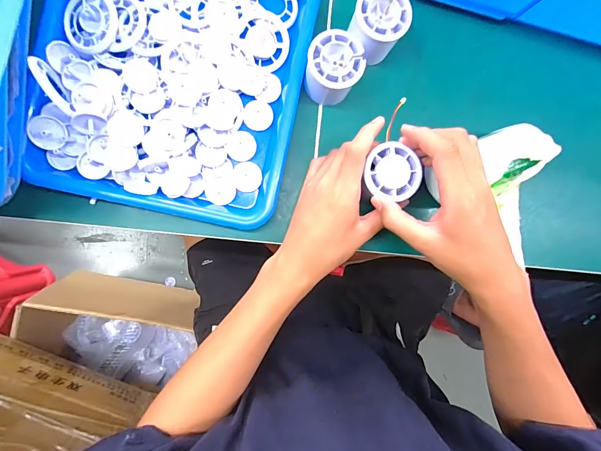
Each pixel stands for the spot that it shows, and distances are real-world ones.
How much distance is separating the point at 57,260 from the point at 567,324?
1.348 meters

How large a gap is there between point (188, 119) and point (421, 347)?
1.203 m

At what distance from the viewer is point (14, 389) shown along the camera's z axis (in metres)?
0.553

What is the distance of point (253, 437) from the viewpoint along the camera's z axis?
0.273m

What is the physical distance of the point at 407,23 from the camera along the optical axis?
317 mm

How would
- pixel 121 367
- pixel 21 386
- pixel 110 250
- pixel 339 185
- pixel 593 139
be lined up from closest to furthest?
1. pixel 339 185
2. pixel 593 139
3. pixel 21 386
4. pixel 121 367
5. pixel 110 250

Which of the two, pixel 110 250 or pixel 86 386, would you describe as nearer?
pixel 86 386

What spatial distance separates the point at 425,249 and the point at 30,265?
118.2cm

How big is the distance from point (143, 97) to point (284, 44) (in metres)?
0.156

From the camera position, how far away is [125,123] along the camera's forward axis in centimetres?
31.3

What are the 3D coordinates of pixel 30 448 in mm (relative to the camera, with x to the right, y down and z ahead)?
(-387, 320, 465)

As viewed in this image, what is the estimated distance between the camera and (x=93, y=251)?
1050mm

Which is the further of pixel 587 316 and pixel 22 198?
pixel 587 316

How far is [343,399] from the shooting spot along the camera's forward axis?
30.1 cm

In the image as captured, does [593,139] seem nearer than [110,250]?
Yes

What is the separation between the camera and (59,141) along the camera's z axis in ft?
1.049

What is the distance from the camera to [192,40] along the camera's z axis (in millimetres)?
324

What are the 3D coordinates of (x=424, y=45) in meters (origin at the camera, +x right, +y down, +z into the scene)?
(0.142, -0.207, 0.373)

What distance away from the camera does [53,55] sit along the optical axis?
311mm

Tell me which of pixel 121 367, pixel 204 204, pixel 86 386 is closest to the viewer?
pixel 204 204

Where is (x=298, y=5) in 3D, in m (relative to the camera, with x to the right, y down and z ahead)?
(-0.002, -0.240, 0.354)

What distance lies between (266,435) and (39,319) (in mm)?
920

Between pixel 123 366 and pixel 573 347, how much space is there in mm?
1009
